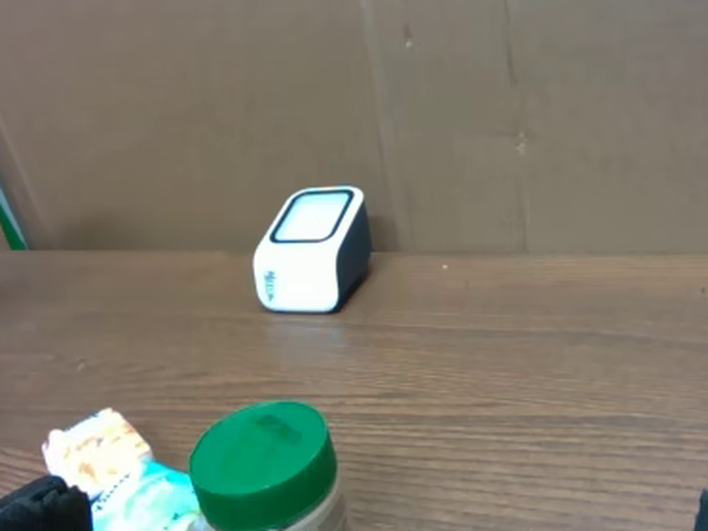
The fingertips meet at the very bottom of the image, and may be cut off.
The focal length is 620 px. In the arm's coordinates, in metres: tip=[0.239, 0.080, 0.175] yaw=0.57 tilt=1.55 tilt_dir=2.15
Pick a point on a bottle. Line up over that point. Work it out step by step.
Bottle: pixel (262, 461)
Where the gripper would land: below the image
Error right in the image: about -0.079 m
Error up in the image: about 0.141 m
Image right, in the arm's axes = (cos(yaw), sin(yaw)) = (cos(0.57), sin(0.57)) = (0.842, 0.540)
Image up, in the arm's axes = (-sin(yaw), cos(yaw)) = (-0.540, 0.842)
Move = error right * image right + error up * image up = -0.079 * (0.842, 0.540) + 0.141 * (-0.540, 0.842) = (-0.143, 0.076) m
Target = tip + move = (0.239, 0.080) + (-0.143, 0.076) = (0.096, 0.156) m
Distance to move = sqrt((-0.143)^2 + 0.076^2) = 0.162 m
Lined up to begin with (within 0.02 m)? 0.162 >= 0.02, so no
